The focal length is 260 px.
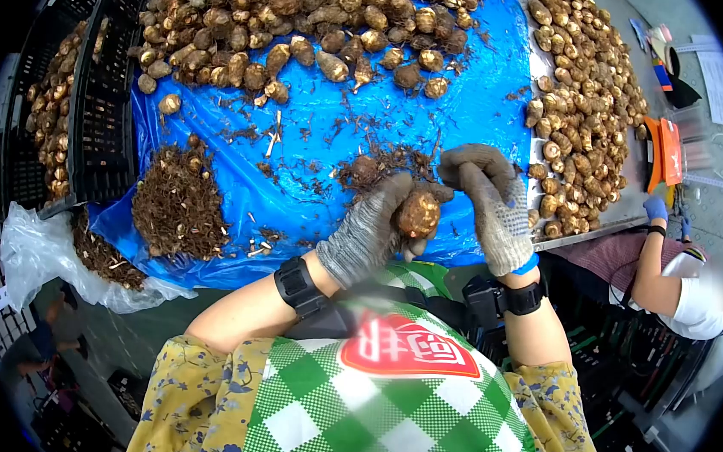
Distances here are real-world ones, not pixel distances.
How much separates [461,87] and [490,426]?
0.51m

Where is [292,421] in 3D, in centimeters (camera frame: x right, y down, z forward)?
(-4.7, 13.3, 13.7)

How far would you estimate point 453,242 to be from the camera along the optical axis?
0.44 metres

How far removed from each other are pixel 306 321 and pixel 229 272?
0.857ft

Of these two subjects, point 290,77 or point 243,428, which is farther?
point 290,77

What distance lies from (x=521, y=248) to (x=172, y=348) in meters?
0.37

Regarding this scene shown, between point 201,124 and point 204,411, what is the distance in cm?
45.2

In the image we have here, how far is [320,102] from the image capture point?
1.350 ft

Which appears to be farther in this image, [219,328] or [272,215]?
[272,215]

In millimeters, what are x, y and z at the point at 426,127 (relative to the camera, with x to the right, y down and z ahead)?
(115, -176, 432)

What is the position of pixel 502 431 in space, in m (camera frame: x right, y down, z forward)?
(0.106, 0.155, 0.130)

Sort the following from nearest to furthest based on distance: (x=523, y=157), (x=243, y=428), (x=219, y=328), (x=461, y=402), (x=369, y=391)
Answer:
(x=243, y=428) → (x=461, y=402) → (x=369, y=391) → (x=219, y=328) → (x=523, y=157)

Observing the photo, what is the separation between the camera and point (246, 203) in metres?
0.43

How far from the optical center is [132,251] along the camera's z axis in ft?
1.18

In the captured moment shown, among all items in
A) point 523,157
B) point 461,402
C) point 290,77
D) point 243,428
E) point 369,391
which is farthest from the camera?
point 523,157

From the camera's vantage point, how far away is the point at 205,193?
403mm

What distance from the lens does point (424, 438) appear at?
0.448 feet

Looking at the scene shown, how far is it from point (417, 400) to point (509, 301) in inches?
6.16

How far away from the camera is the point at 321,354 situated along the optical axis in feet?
0.61

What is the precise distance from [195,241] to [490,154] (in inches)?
18.74

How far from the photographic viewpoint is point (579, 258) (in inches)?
24.87

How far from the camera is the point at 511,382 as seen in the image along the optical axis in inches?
8.21

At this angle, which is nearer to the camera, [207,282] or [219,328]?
[219,328]
